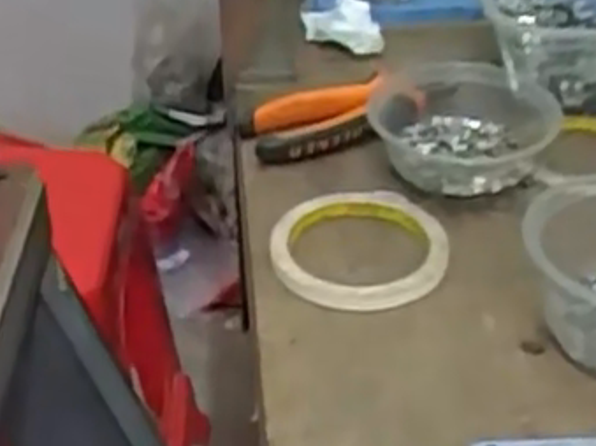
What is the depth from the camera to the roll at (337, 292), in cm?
62.3
